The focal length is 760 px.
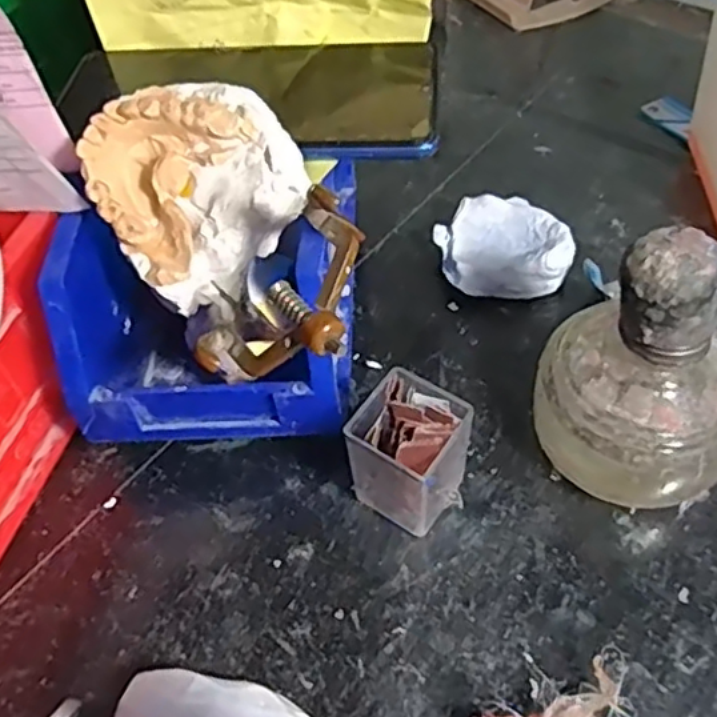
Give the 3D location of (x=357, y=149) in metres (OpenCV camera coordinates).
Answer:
(0.000, -0.079, 0.285)

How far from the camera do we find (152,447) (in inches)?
12.83

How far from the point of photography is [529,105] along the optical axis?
44.6cm

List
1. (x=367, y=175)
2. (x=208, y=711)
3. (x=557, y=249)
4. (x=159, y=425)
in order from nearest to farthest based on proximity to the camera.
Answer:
(x=208, y=711) < (x=159, y=425) < (x=557, y=249) < (x=367, y=175)

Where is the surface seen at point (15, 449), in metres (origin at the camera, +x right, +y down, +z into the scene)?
(-0.134, 0.035, 0.302)

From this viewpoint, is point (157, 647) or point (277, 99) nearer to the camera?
point (157, 647)

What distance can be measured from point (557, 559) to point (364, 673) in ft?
0.262

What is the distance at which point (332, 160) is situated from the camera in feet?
0.945

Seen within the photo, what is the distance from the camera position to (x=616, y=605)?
0.879 feet

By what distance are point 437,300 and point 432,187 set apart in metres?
0.085

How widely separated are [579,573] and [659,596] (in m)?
0.028

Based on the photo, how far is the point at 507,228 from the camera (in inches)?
14.46

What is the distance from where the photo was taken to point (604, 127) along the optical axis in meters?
0.437

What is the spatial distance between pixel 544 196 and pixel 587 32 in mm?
174

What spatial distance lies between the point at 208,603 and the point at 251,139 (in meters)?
0.167

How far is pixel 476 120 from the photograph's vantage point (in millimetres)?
438

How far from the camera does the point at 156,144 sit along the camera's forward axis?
0.275 m

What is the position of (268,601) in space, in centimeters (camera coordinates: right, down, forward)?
(-3.2, 8.8, 28.0)

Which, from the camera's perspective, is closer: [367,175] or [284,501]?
[284,501]

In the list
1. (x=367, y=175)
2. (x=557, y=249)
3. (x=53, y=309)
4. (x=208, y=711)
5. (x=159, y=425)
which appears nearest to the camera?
(x=208, y=711)

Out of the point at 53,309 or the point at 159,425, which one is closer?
the point at 53,309

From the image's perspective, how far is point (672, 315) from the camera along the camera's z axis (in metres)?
0.233

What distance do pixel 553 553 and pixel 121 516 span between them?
16.7 centimetres
